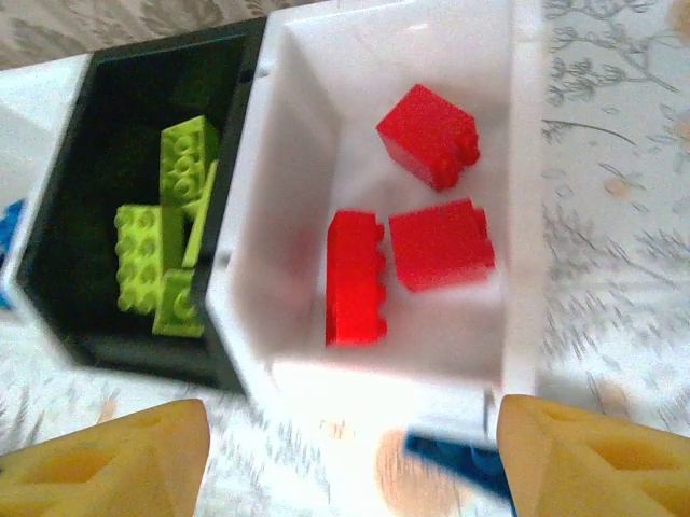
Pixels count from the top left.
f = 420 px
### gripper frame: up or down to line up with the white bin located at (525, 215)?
up

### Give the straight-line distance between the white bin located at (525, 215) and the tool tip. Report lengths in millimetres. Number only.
85

